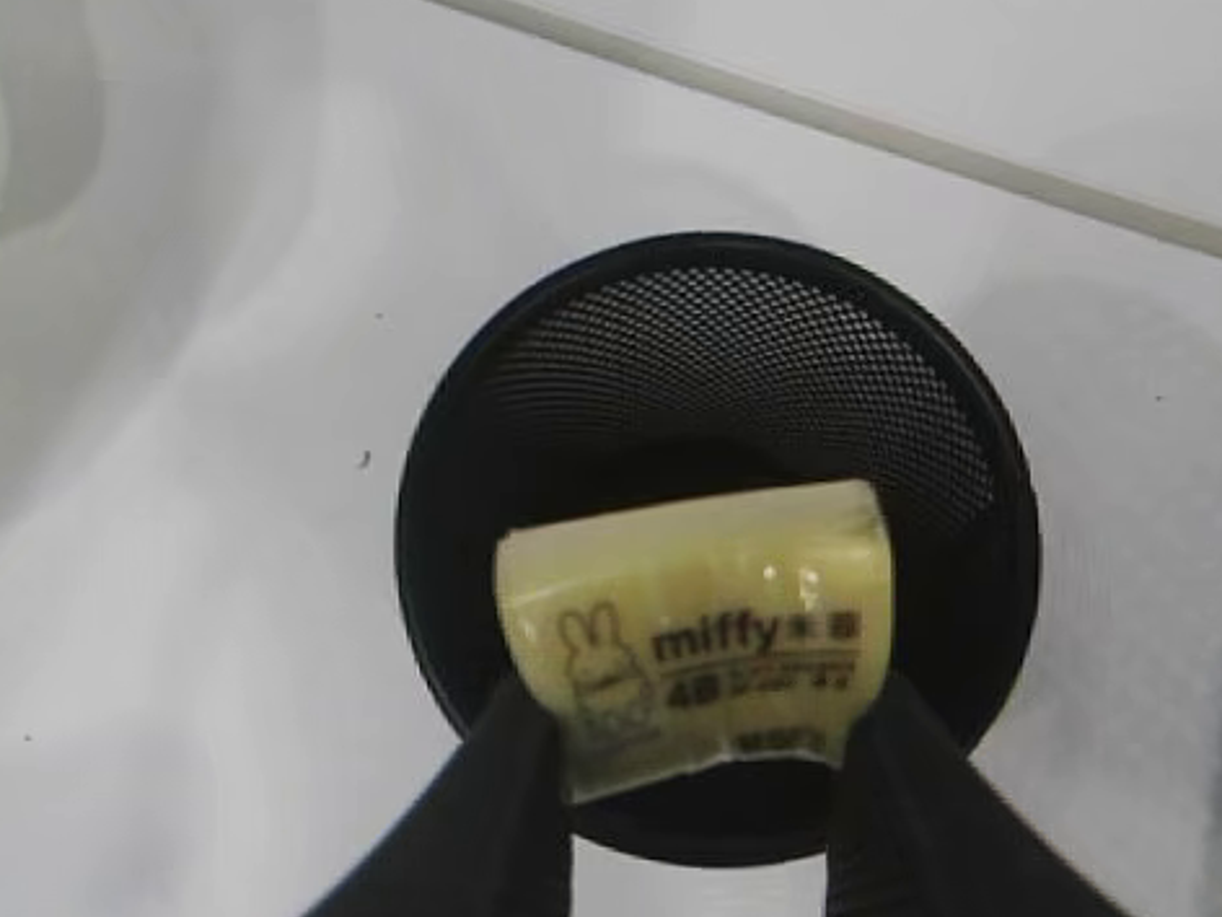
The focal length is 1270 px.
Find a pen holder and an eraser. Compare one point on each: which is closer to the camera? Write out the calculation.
Pen holder: at (718, 405), depth ≈ 23.8 cm
Eraser: at (695, 622), depth ≈ 10.4 cm
Compare the depths: 10.4 < 23.8
Closer to the camera: eraser
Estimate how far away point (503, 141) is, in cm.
29.2
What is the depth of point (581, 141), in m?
0.29
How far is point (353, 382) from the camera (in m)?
0.27
